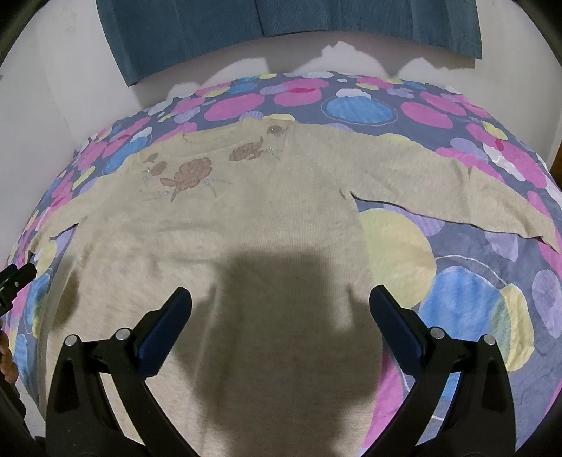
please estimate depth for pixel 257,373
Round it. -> ~4 in
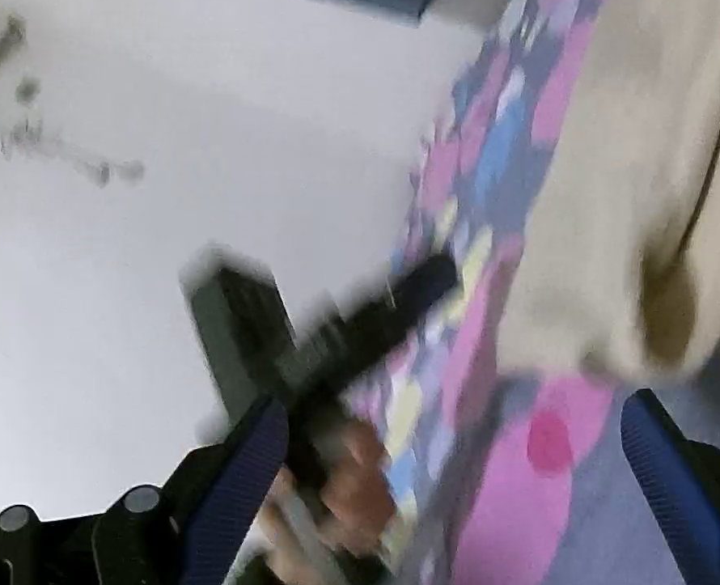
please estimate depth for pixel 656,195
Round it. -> ~7 in
